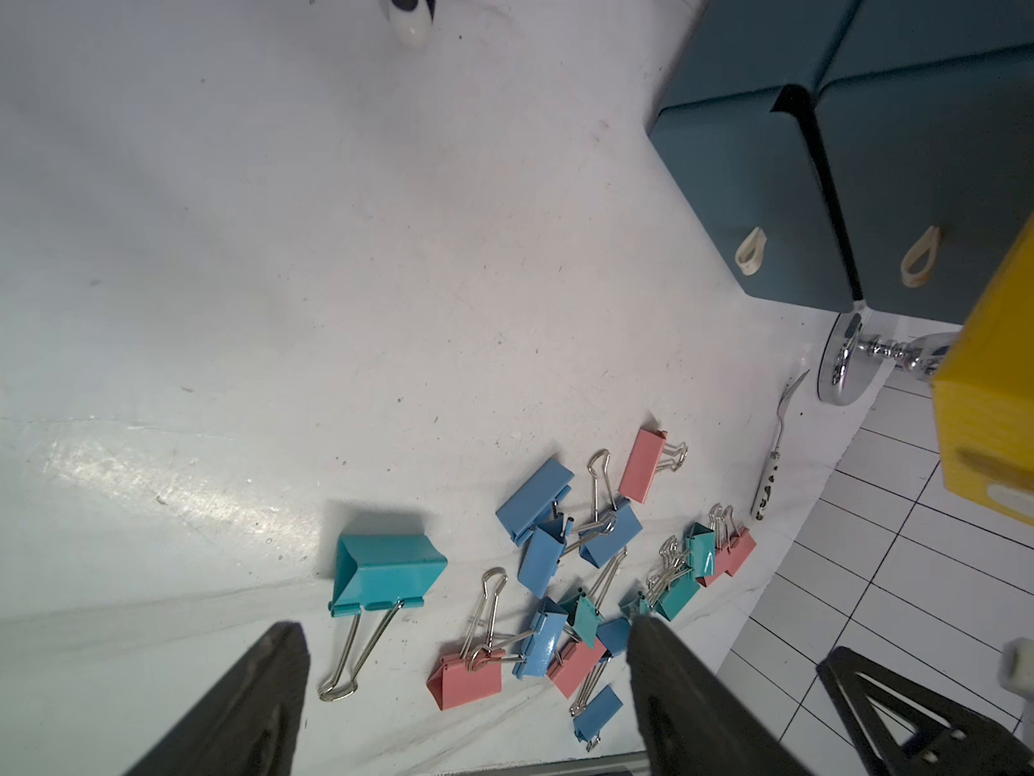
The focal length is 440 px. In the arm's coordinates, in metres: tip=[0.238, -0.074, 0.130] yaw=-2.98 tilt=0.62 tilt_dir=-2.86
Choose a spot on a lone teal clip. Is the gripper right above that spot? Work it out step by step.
Lone teal clip: pixel (391, 566)
Spot straight below the gripper: (294, 425)
Offset right in the picture: about 0.028 m
Offset up in the picture: about -0.069 m
Picture right, in the arm's axes = (cos(yaw), sin(yaw)) = (cos(-2.98), sin(-2.98)) = (-0.987, -0.161)
Picture up, in the arm's axes = (-sin(yaw), cos(yaw)) = (0.161, -0.987)
Move = offset right * picture right + offset up * picture up = 0.028 * (-0.987, -0.161) + (-0.069) * (0.161, -0.987) = (-0.039, 0.064) m
New position = tip + move = (0.238, -0.074) + (-0.039, 0.064) = (0.199, -0.010) m
Length of the move = sqrt((-0.039)^2 + 0.064^2) = 0.075 m
Lined up (within 0.02 m)? 0.075 >= 0.02, so no
